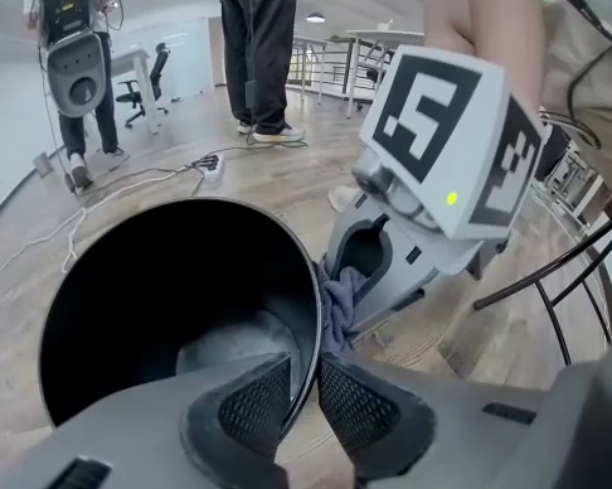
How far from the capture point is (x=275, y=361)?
9.2cm

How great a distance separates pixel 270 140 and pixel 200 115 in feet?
4.339

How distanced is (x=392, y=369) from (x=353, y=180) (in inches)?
28.74

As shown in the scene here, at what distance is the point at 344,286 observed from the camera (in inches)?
5.60

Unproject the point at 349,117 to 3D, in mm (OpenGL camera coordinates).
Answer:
(379, 1117, -1505)

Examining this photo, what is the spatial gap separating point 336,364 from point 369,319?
0.055 m

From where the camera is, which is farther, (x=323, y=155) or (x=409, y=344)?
(x=323, y=155)

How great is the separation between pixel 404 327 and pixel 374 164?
35.9cm

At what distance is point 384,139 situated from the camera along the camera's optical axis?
0.095m

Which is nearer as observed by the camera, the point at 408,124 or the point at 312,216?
the point at 408,124

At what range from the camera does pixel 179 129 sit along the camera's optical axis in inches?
51.83

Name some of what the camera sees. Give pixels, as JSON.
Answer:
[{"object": "black office chair", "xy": [158, 66]}]

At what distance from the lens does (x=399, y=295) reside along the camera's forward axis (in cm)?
11.5

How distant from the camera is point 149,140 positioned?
1.179 m

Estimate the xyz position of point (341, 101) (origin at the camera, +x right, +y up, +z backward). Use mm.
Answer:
(478, 1922, -2232)

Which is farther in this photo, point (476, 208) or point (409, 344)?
point (409, 344)

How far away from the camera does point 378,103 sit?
94 mm

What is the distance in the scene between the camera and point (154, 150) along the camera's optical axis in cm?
98.8
